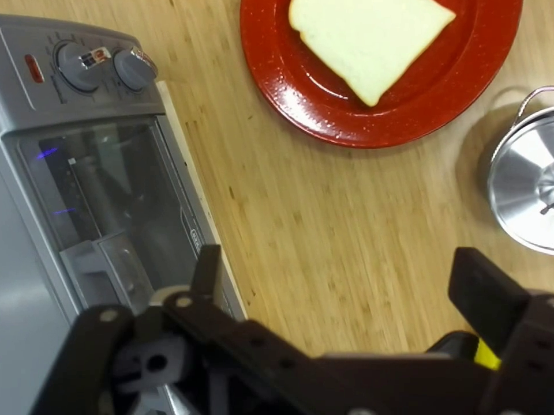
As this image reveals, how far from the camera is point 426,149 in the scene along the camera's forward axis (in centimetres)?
44.9

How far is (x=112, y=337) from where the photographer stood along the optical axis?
9.7 centimetres

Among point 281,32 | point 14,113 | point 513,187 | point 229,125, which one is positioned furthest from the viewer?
point 229,125

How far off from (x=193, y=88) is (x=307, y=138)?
0.14 meters

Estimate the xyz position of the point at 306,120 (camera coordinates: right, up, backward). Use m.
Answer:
(0.030, 0.092, -0.447)

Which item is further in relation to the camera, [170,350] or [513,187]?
[513,187]

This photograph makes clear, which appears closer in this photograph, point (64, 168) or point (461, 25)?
point (64, 168)

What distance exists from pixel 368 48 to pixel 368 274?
0.24 m

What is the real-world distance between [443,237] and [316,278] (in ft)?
0.48

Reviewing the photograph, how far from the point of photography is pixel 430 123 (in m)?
0.42

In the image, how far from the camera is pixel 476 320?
146 millimetres

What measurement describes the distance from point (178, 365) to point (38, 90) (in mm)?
247

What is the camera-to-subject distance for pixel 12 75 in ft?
0.88

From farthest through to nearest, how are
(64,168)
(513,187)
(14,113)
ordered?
1. (513,187)
2. (64,168)
3. (14,113)

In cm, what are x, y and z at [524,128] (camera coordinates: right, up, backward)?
(21.6, 6.9, -38.1)

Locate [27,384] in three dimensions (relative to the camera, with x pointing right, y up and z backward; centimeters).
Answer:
(-17.9, -12.7, -29.8)

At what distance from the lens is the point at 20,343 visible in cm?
29.2

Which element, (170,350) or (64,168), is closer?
(170,350)

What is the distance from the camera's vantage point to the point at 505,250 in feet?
1.49

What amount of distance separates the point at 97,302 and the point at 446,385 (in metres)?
0.26

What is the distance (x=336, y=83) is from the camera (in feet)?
1.45

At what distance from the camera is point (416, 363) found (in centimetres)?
9.5

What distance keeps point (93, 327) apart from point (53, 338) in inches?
8.79
